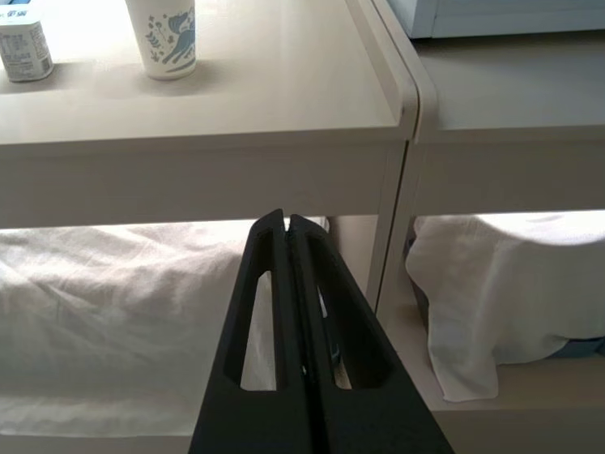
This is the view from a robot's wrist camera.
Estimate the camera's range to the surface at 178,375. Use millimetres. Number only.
774

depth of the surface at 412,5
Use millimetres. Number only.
553

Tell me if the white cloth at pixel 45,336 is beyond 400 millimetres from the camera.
Yes.

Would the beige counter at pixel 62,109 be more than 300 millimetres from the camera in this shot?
Yes.

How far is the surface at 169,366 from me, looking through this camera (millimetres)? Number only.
771

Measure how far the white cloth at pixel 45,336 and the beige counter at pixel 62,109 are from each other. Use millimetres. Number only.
425

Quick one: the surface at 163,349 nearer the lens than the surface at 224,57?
No.

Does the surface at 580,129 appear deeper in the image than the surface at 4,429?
No.

